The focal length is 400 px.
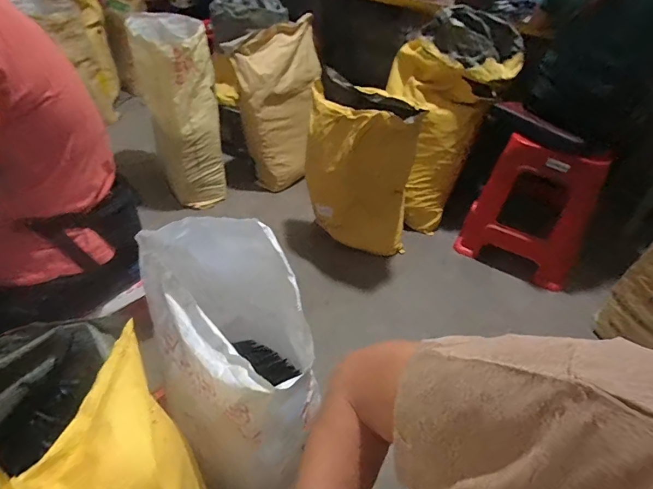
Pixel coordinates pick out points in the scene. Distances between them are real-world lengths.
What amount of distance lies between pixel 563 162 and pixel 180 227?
115.8 cm

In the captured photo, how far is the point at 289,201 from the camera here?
5.729 ft

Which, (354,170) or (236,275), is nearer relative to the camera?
(236,275)

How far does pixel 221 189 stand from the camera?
169.4 cm

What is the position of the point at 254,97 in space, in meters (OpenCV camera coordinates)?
(-0.273, -0.557, 1.537)

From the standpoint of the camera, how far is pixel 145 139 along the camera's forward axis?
94.97 inches

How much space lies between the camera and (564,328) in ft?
4.320

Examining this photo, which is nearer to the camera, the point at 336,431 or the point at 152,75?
the point at 336,431

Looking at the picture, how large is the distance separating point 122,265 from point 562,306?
1.284m

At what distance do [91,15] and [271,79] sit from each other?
4.146 ft

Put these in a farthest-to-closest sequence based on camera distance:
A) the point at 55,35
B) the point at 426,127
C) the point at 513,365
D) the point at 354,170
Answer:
1. the point at 55,35
2. the point at 426,127
3. the point at 354,170
4. the point at 513,365

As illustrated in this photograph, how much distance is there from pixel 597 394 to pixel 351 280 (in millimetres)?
1396

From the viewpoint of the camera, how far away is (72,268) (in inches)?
25.93

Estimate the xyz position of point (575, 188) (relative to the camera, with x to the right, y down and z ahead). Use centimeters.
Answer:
(83.9, -18.8, 136.0)

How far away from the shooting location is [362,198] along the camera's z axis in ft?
4.485

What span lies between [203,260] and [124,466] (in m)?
0.415

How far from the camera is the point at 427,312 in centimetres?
149.5

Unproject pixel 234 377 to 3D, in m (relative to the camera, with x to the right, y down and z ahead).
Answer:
(-0.126, 0.182, 0.554)

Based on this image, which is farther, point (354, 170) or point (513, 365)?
point (354, 170)

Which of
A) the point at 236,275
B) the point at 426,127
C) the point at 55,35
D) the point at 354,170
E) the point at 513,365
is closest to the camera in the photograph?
the point at 513,365

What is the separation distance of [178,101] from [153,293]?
3.095 ft

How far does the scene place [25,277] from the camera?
61.3cm

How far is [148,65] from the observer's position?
136.9 centimetres
